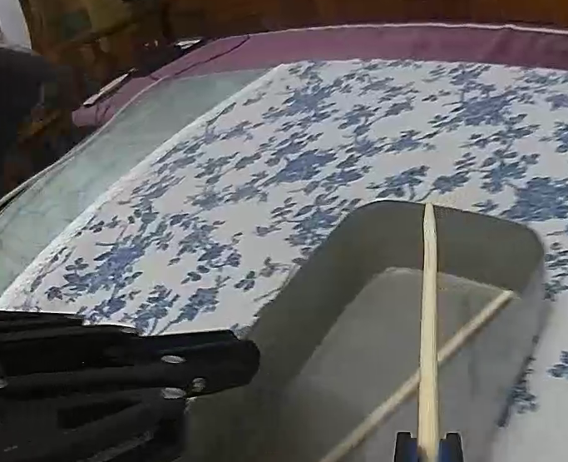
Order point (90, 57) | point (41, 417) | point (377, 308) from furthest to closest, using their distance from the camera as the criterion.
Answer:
point (90, 57) → point (377, 308) → point (41, 417)

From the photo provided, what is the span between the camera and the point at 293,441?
0.25m

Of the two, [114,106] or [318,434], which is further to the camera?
[114,106]

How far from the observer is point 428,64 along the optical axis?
0.63 m

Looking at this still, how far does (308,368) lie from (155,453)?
0.17 meters

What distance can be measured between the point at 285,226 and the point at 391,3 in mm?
1109

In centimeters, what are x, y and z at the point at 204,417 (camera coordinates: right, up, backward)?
(-4.1, -8.6, -23.2)

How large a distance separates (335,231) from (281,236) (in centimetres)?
11.4

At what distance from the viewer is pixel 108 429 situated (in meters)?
0.11

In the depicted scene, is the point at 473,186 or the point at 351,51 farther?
the point at 351,51

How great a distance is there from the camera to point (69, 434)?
0.332ft

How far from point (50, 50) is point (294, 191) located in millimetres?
1710

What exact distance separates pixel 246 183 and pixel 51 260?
0.764 feet

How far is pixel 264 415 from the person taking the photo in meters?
0.27

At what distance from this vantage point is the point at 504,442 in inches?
8.36

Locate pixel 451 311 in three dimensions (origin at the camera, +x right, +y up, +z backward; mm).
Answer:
(98, -47, -286)

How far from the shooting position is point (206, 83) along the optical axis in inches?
33.62

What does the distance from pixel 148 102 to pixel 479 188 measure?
0.67 meters

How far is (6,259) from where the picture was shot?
605 mm

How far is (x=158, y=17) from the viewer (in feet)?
5.95

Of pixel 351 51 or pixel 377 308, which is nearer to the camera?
pixel 377 308

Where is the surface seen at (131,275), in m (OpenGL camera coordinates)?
(-0.137, -0.034, -0.443)

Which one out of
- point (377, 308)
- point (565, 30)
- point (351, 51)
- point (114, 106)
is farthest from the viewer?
point (114, 106)
